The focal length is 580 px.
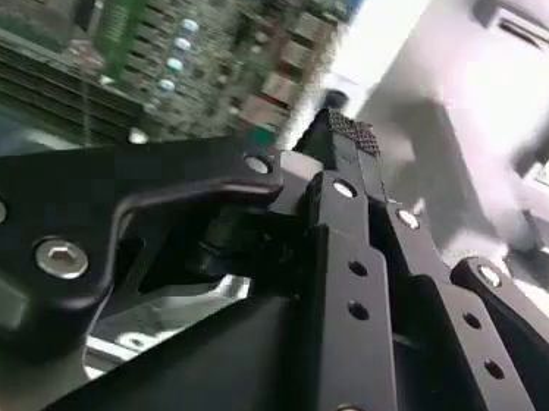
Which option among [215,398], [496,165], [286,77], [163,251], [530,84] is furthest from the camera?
[496,165]

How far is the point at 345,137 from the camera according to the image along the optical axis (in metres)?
0.153

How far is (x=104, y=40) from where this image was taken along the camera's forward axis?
0.352m

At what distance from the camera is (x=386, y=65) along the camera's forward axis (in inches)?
7.38

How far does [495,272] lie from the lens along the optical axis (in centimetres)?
12.1

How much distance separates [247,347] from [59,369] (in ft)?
0.078

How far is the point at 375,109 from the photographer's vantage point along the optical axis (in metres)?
0.370

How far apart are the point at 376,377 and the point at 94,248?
1.58 inches

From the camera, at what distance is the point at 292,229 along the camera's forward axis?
0.372 ft

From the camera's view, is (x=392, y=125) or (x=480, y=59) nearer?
(x=480, y=59)

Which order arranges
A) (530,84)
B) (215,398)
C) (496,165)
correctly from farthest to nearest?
(496,165)
(530,84)
(215,398)

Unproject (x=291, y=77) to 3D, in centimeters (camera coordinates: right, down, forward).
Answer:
(1.0, -7.3, 32.9)

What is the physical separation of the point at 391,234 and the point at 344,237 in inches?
0.94

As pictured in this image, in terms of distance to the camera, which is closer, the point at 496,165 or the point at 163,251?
the point at 163,251

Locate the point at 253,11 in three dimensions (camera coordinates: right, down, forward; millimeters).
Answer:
(-12, -113, 333)

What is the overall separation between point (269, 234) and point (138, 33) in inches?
10.40

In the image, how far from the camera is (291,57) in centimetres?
33.4

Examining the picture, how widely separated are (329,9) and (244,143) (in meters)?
0.224

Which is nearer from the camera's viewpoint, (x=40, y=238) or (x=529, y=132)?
(x=40, y=238)

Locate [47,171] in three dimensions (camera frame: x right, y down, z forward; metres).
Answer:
(-0.033, -0.005, 0.087)

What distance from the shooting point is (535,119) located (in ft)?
1.196

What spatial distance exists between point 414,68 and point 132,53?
17.3 cm

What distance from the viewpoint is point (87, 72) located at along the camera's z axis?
0.365m
